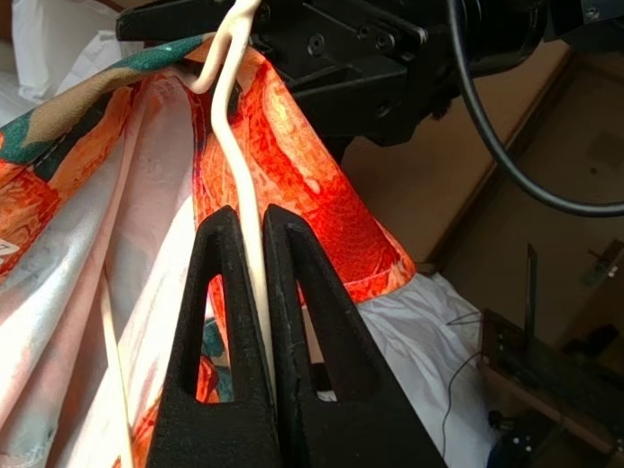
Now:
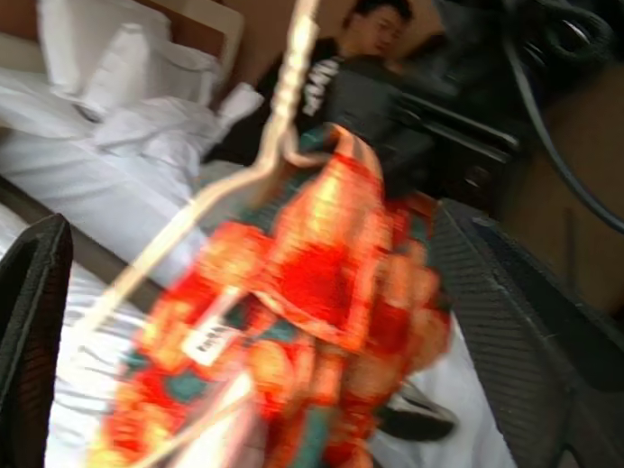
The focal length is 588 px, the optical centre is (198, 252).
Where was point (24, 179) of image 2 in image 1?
out of view
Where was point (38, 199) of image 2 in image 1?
out of view
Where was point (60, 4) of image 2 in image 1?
[33, 3]
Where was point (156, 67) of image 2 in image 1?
hidden
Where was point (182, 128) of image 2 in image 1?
hidden
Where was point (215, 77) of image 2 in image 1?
hidden
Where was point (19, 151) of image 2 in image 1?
out of view
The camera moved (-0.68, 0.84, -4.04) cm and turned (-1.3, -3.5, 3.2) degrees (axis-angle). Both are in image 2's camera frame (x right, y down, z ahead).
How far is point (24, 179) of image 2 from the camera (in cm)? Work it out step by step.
Match in image 1: out of view, so can't triangulate
Depth by eye ~ 187.8 cm
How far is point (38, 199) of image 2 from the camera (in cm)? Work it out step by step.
Match in image 1: out of view, so can't triangulate
Depth by eye ~ 184.3 cm
